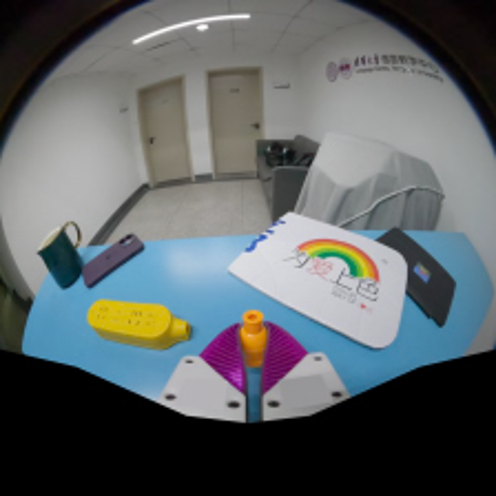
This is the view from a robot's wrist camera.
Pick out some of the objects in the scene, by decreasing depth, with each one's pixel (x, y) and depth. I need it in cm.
beige door: [164, 138], 291.6 cm
beige door: [235, 96], 253.6 cm
black bag: [306, 158], 188.8 cm
gray sofa: [282, 187], 153.5 cm
gray cloth cover: [348, 176], 62.0 cm
purple smartphone: [127, 246], 36.8 cm
white rainbow drawing board: [353, 284], 26.8 cm
yellow bottle: [156, 326], 20.7 cm

